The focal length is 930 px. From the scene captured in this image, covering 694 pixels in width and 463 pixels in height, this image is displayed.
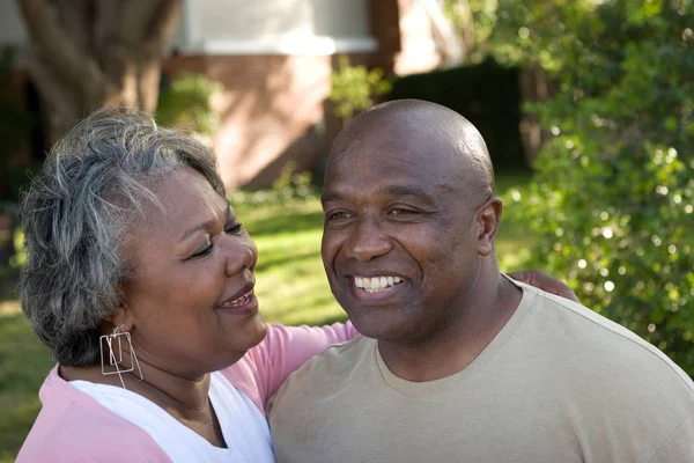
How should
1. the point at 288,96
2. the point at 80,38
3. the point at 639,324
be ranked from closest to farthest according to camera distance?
the point at 639,324
the point at 80,38
the point at 288,96

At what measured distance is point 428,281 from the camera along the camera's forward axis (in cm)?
244

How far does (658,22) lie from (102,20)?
6913 millimetres

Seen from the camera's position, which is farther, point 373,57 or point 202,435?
point 373,57

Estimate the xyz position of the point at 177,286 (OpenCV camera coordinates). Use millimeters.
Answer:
(-476, 154, 2617)

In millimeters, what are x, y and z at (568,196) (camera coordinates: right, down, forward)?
(1125, -179, 4730)

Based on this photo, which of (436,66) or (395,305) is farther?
(436,66)

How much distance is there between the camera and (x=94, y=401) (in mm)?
2506

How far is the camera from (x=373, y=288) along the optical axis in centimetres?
247

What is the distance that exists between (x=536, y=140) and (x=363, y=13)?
17.7ft

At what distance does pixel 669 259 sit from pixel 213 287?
2.38m

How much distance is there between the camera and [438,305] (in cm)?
247

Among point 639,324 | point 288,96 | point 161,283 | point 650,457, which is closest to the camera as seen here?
point 650,457

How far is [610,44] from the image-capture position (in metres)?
5.21

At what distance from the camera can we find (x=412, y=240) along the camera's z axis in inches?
94.8

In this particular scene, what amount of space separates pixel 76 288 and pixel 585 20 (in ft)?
11.6

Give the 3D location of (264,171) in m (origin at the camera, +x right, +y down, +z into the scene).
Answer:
(-1.77, -1.28, 19.97)

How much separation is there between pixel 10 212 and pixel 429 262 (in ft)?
34.5

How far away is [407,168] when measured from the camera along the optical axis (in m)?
2.43

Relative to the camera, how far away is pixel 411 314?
2.46m

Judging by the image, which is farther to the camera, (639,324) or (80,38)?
(80,38)

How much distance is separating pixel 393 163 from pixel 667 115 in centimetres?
268

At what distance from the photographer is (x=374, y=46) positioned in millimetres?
22266
